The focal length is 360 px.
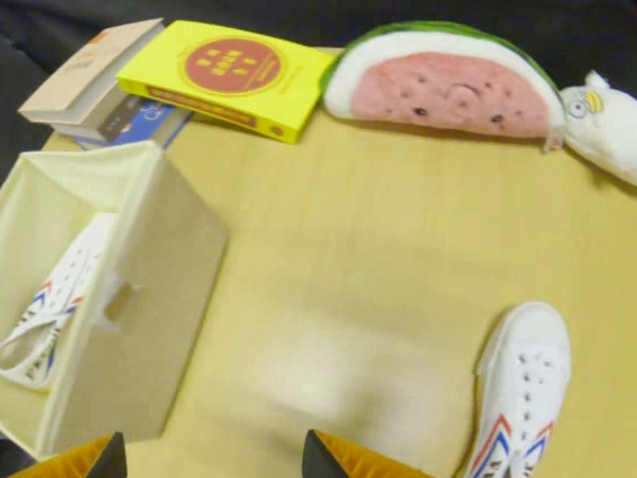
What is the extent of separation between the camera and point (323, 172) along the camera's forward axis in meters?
0.42

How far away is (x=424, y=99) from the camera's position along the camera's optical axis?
1.176 ft

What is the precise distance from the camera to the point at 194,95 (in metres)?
0.40

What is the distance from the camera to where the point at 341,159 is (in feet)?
1.39

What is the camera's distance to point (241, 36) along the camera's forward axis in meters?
0.44

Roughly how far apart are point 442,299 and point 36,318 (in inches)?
16.58

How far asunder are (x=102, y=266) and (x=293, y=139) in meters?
0.30

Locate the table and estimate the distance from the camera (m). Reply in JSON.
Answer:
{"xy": [332, 292], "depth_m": 0.343}

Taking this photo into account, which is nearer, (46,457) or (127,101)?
(46,457)

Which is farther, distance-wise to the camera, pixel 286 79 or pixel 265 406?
pixel 286 79

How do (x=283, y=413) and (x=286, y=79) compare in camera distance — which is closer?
(x=283, y=413)

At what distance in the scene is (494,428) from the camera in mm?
229

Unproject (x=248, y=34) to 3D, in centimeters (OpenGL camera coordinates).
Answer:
(-7.5, 35.1, -44.5)

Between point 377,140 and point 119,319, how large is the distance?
1.206 feet

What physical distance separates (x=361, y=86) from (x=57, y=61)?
840 millimetres

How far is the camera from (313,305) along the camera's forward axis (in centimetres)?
33.7

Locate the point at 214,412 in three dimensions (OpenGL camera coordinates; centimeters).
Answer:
(-8.9, -18.3, -28.8)

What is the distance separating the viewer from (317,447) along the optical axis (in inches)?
4.68
